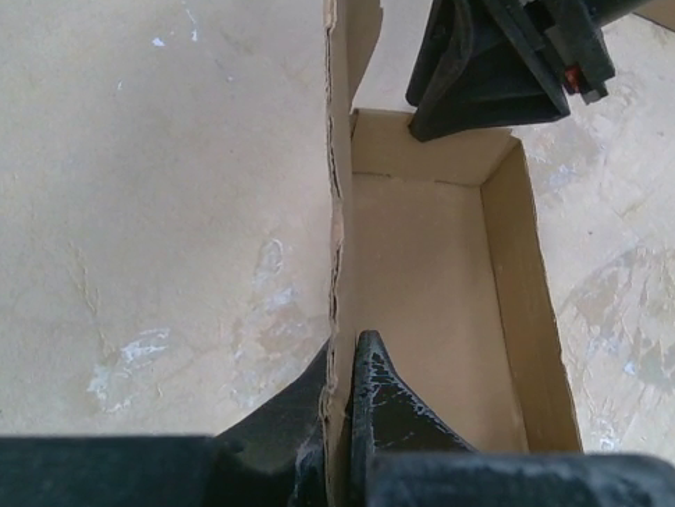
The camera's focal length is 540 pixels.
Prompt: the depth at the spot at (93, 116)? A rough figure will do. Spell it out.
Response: thirty-two centimetres

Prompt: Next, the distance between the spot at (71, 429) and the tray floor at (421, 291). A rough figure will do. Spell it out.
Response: nineteen centimetres

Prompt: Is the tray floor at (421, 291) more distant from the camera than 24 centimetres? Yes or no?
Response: yes

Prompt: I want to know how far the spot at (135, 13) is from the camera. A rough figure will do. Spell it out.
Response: thirty-four centimetres

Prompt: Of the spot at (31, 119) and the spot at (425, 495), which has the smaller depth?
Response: the spot at (425, 495)

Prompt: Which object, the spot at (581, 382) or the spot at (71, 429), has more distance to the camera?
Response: the spot at (581, 382)

